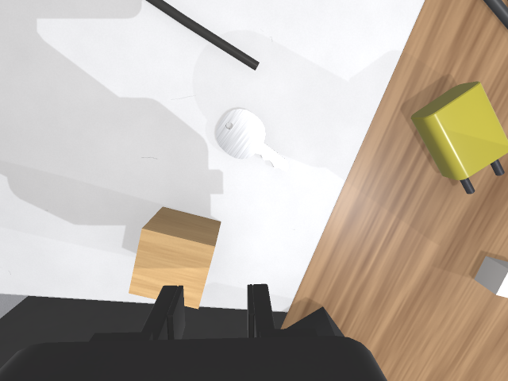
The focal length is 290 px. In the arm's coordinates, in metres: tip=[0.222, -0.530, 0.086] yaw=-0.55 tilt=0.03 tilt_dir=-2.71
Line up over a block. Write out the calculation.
Block: at (494, 275)
Going straight down, the gripper lands at: (227, 234)
Error right in the picture ≈ 0.170 m
Error up in the picture ≈ -0.024 m
Picture right, in the arm's axes = (cos(yaw), sin(yaw)) = (cos(-0.55), sin(-0.55)) = (0.853, -0.523)
Picture up, in the arm's axes = (-sin(yaw), cos(yaw)) = (0.523, 0.853)
Move = error right × picture right + error up × picture up = 0.170 × (0.853, -0.523) + (-0.024) × (0.523, 0.853) = (0.132, -0.109) m
New position = tip + move = (0.222, -0.530) + (0.132, -0.109) = (0.354, -0.639) m
Distance to move = √(0.132² + (-0.109)²) = 0.171 m
Lined up before moving (within 0.02 m)? 0.171 ≥ 0.02, so no
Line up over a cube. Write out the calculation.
Cube: at (175, 255)
Going straight down, the gripper lands at: (227, 234)
Error right in the picture ≈ -0.024 m
Error up in the picture ≈ 0.004 m
Picture right, in the arm's axes = (cos(yaw), sin(yaw)) = (cos(-0.55), sin(-0.55)) = (0.853, -0.523)
Picture up, in the arm's axes = (-sin(yaw), cos(yaw)) = (0.523, 0.853)
Move = error right × picture right + error up × picture up = -0.024 × (0.853, -0.523) + 0.004 × (0.523, 0.853) = (-0.018, 0.016) m
New position = tip + move = (0.222, -0.530) + (-0.018, 0.016) = (0.204, -0.514) m
Distance to move = √((-0.018)² + 0.016²) = 0.024 m
Lined up before moving (within 0.02 m)? 0.024 ≥ 0.02, so no
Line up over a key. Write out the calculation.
Key: at (246, 138)
Going straight down, the gripper lands at: (227, 234)
Error right in the picture ≈ 0.012 m
Error up in the picture ≈ 0.060 m
Picture right, in the arm's axes = (cos(yaw), sin(yaw)) = (cos(-0.55), sin(-0.55)) = (0.853, -0.523)
Picture up, in the arm's axes = (-sin(yaw), cos(yaw)) = (0.523, 0.853)
Move = error right × picture right + error up × picture up = 0.012 × (0.853, -0.523) + 0.060 × (0.523, 0.853) = (0.042, 0.045) m
New position = tip + move = (0.222, -0.530) + (0.042, 0.045) = (0.264, -0.485) m
Distance to move = √(0.042² + 0.045²) = 0.062 m
Lined up before moving (within 0.02 m)? 0.062 ≥ 0.02, so no
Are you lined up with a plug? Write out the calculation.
Plug: at (462, 133)
Going straight down, the gripper lands at: (227, 234)
Error right in the picture ≈ 0.127 m
Error up in the picture ≈ 0.065 m
Picture right, in the arm's axes = (cos(yaw), sin(yaw)) = (cos(-0.55), sin(-0.55)) = (0.853, -0.523)
Picture up, in the arm's axes = (-sin(yaw), cos(yaw)) = (0.523, 0.853)
Move = error right × picture right + error up × picture up = 0.127 × (0.853, -0.523) + 0.065 × (0.523, 0.853) = (0.142, -0.011) m
New position = tip + move = (0.222, -0.530) + (0.142, -0.011) = (0.364, -0.541) m
Distance to move = √(0.142² + (-0.011)²) = 0.142 m
Lined up (within 0.02 m)? 0.142 ≥ 0.02, so no
